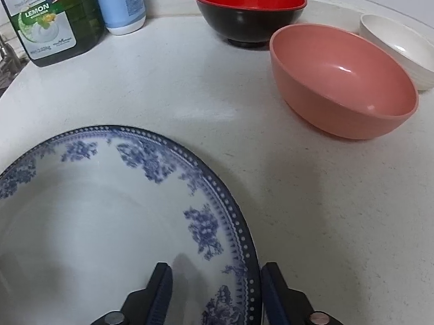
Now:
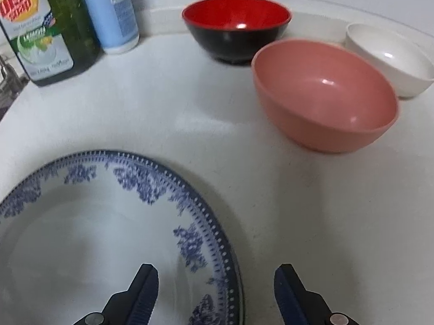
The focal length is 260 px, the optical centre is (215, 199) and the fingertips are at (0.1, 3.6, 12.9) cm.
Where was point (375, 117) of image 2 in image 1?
[393, 106]
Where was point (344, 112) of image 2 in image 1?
[361, 100]
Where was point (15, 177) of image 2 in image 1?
[9, 157]
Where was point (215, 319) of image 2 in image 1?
[233, 314]
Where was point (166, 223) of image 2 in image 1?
[175, 204]
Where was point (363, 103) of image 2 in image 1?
[380, 92]
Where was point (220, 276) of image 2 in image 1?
[239, 264]
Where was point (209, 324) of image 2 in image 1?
[225, 320]
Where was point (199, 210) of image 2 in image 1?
[214, 189]
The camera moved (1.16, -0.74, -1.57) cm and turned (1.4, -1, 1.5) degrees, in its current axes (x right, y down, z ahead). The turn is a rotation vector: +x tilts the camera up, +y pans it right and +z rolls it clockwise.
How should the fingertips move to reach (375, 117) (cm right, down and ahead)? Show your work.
Match in image 1: (393, 106)
Lens distortion: too large to triangulate
Depth ≈ 18.6 cm
Right of the camera ≈ 13.9 cm
Down from the camera ≈ -7.2 cm
Offset = (right, down, depth) - fingertips = (13.9, -7.2, 18.6) - (0.1, 3.6, 12.9) = (13.8, -10.8, 5.7) cm
Would the fingertips close on that exact spot? no
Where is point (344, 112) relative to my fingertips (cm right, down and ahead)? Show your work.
Match in image 1: (361, 100)
Lens distortion: too large to triangulate
Depth ≈ 21.1 cm
Right of the camera ≈ 12.0 cm
Down from the camera ≈ -8.1 cm
Offset = (right, down, depth) - fingertips = (12.0, -8.1, 21.1) - (0.1, 3.6, 12.9) = (11.9, -11.7, 8.2) cm
Would the fingertips close on that exact spot? no
